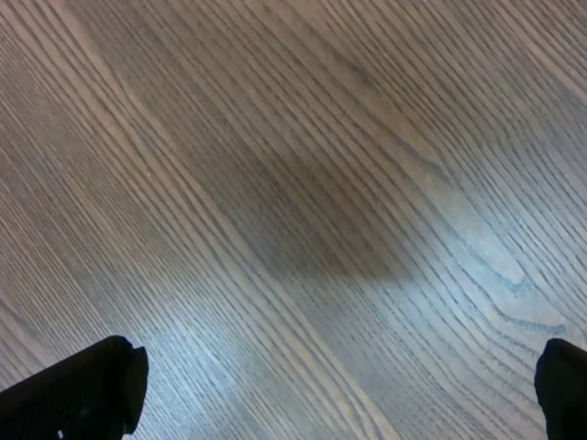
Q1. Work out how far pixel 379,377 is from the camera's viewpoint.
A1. 0.247 m

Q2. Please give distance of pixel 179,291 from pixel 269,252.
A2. 0.067 m

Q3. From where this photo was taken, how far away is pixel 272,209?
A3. 0.252 m

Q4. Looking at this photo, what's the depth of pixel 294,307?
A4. 0.254 m

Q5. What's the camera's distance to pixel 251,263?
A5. 0.258 m

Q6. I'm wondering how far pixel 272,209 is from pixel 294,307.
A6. 0.064 m

